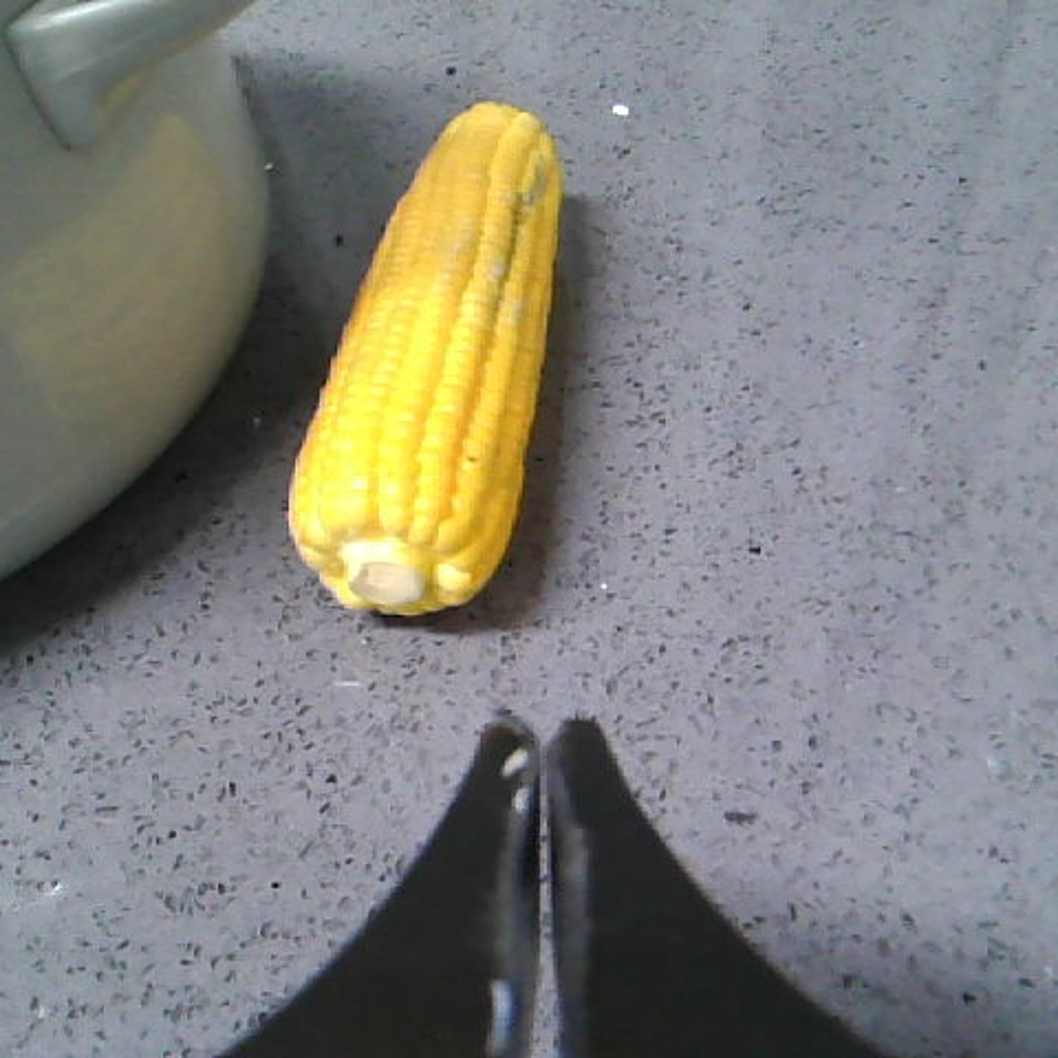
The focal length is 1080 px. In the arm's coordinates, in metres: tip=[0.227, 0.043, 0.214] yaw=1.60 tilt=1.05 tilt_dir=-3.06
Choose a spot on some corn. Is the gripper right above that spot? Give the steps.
Corn: at (408, 472)
Where the gripper would land: (603, 1037)
Error right in the picture ≈ -0.029 m
Error up in the picture ≈ 0.094 m
Picture right, in the arm's axes = (cos(yaw), sin(yaw)) = (cos(1.60), sin(1.60)) = (-0.029, 1.000)
Picture up, in the arm's axes = (-sin(yaw), cos(yaw)) = (-1.000, -0.029)
Move = error right × picture right + error up × picture up = -0.029 × (-0.029, 1.000) + 0.094 × (-1.000, -0.029) = (-0.093, -0.032) m
Goal = tip + move = (0.227, 0.043) + (-0.093, -0.032) = (0.134, 0.011) m
Distance to move = √((-0.093)² + (-0.032)²) = 0.098 m
Lined up (within 0.02 m)? 0.098 ≥ 0.02, so no
